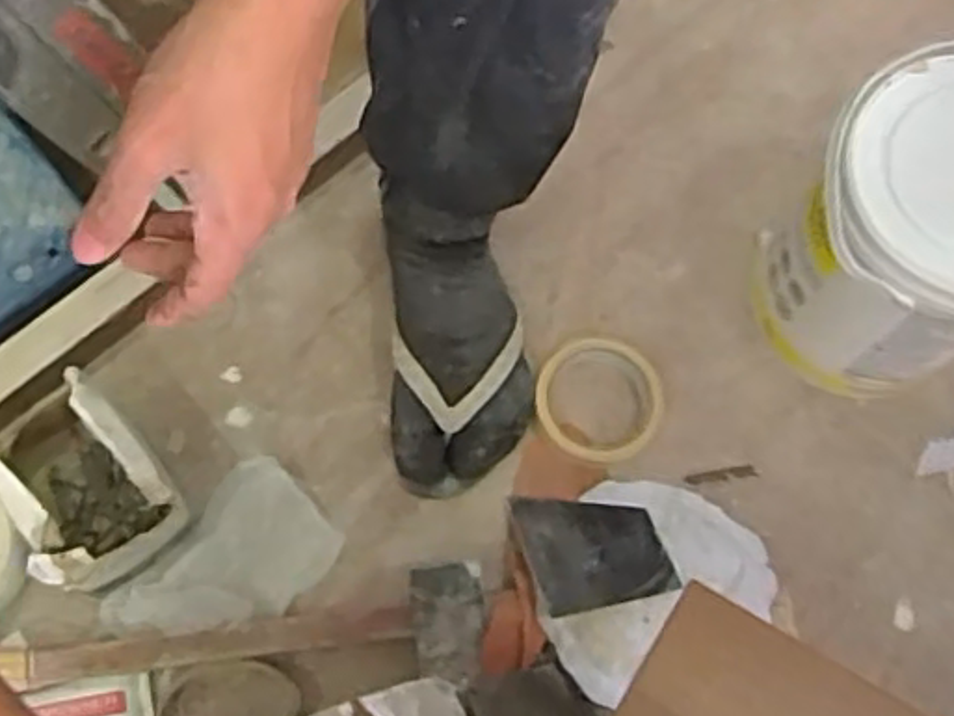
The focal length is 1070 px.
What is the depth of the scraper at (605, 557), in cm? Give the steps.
Edges: (518, 559), (672, 560)
Physical size ≈ 11.1 cm
Apparent size = √((672 − 518)² + (560 − 559)²) = 154 px
Distance from the camera = focal length × physical size ÷ apparent size = 1070 × 11.1 ÷ 154 = 77.1 cm
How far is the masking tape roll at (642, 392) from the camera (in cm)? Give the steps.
Edges: (598, 336), (598, 466)
Physical size ≈ 9.9 cm
Apparent size = 466 − 336 = 130 px
Distance from the camera = focal length × physical size ÷ apparent size = 1070 × 9.9 ÷ 130 = 81.5 cm
